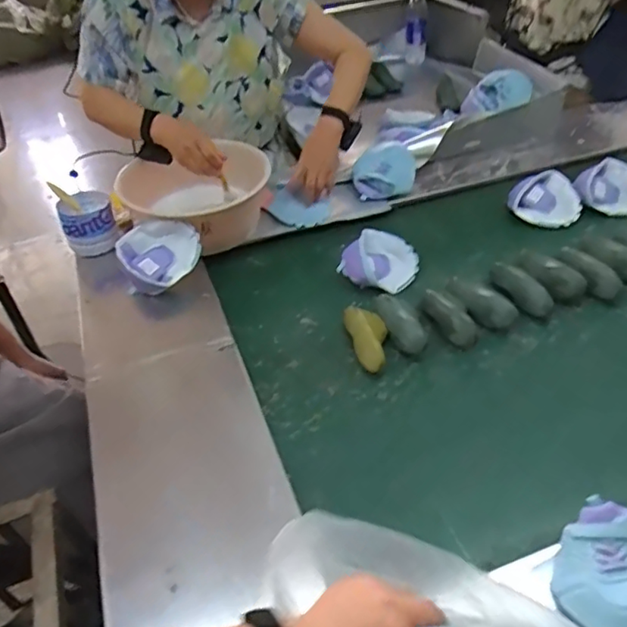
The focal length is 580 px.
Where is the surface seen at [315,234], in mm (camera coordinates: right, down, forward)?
(4, -167, 1220)

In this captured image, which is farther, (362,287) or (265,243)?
(265,243)

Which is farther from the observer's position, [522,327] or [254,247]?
[254,247]

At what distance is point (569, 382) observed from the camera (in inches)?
34.73

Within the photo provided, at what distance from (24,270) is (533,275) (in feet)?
7.247

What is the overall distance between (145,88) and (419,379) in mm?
824

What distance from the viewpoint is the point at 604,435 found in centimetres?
80.0

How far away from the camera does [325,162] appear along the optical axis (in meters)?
1.229

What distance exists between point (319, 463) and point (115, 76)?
0.883m

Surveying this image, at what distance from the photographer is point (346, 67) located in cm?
124.0

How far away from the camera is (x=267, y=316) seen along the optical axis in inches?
41.65

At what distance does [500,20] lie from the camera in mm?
1701

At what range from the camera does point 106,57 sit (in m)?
1.136

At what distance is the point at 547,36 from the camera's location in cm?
153.1

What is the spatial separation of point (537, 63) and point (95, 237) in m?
1.257

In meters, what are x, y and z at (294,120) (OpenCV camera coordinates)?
(-0.047, -0.471, 1.403)

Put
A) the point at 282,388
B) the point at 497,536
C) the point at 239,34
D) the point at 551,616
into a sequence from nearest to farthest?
the point at 551,616, the point at 497,536, the point at 282,388, the point at 239,34

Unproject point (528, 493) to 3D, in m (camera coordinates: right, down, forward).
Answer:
(0.275, 0.230, 0.738)

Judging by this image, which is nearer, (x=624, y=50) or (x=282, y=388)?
(x=282, y=388)

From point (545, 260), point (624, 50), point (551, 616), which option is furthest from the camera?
point (624, 50)

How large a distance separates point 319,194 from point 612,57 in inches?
37.89

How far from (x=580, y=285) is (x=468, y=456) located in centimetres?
41.7

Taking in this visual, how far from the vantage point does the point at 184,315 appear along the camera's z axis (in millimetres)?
1040
